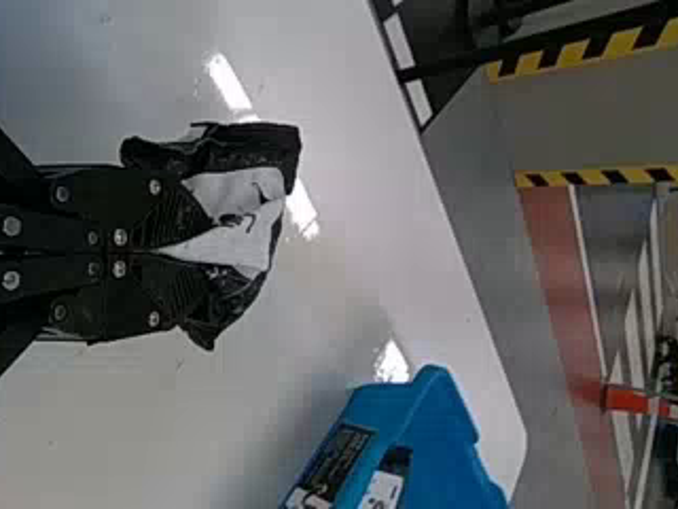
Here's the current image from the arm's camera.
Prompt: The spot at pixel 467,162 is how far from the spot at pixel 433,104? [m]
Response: 0.360

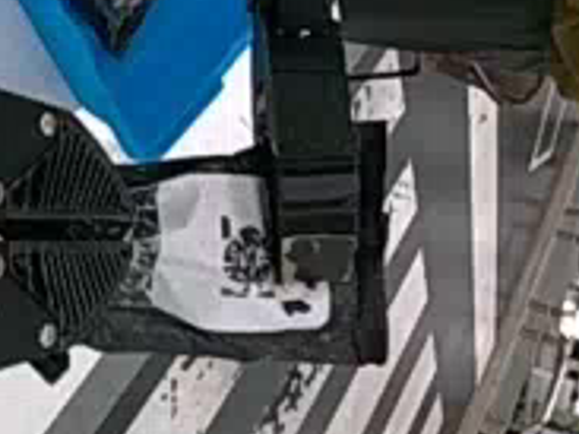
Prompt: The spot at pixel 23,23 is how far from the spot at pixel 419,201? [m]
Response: 3.349

